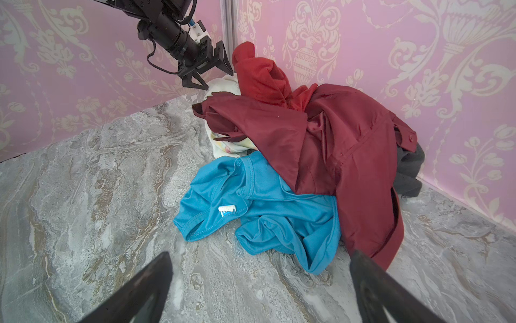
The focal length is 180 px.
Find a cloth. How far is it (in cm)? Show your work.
Pixel: (291, 223)
Edges: (190, 187), (339, 226)
Size in pixels = sqrt((339 - 190)^2 + (226 - 187)^2) = 154 px
Physical size ≈ 25.0 cm
Distance = focal length * physical size / size in pixels = 180 * 25.0 / 154 = 29.2 cm
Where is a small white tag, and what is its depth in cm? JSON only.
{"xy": [226, 207], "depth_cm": 29.9}
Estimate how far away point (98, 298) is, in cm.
24.5
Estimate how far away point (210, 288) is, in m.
0.259
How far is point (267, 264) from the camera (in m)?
0.281
